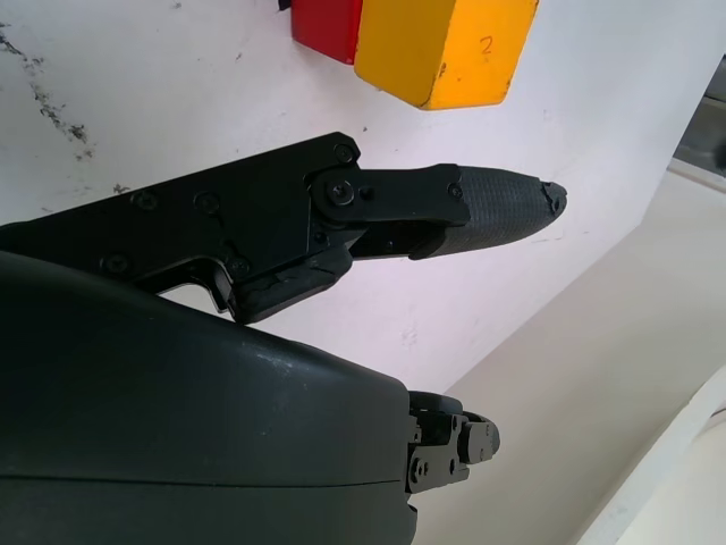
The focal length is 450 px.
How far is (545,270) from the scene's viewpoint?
2.202 feet

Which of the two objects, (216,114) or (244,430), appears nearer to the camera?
(244,430)

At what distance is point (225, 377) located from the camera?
0.064 meters

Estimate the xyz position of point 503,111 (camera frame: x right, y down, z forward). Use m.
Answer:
(0.109, -0.135, 0.372)

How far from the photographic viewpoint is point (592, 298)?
83.3 cm

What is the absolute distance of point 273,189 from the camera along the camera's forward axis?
0.267 feet

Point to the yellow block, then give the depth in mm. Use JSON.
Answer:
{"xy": [445, 48], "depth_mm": 164}

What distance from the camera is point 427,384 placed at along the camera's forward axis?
61.1cm

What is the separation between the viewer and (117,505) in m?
0.052

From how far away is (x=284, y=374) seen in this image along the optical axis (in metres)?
0.072

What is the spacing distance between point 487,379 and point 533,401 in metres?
0.083

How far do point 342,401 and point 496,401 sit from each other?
0.694 meters

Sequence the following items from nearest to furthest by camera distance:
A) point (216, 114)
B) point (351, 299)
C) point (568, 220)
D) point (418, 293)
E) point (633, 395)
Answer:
point (216, 114) → point (351, 299) → point (418, 293) → point (568, 220) → point (633, 395)

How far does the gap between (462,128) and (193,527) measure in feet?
1.108

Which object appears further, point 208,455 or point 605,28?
point 605,28

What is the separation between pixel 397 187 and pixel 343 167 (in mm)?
12

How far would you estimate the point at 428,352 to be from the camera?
553mm

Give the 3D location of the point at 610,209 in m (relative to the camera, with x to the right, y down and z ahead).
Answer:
(0.389, -0.105, 0.723)
